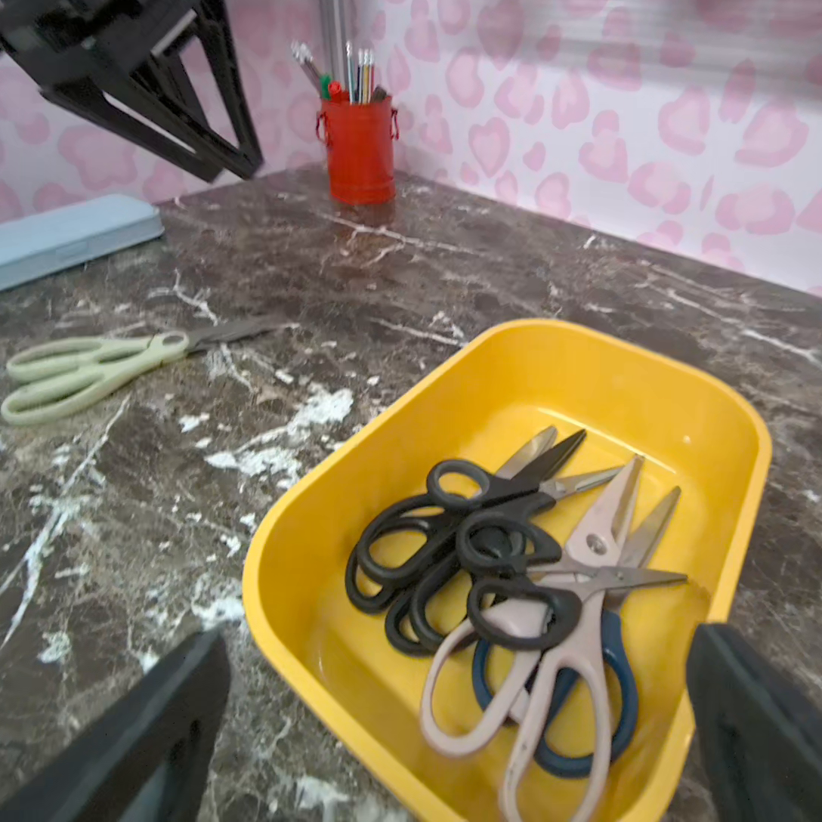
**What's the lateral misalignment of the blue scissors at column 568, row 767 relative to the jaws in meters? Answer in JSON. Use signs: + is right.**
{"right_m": 0.043}

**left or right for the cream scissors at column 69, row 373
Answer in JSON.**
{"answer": "left"}

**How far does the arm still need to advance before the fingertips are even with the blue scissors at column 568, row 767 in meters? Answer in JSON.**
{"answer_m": 0.044}

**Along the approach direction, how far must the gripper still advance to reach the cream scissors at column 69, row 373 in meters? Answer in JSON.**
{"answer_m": 0.258}

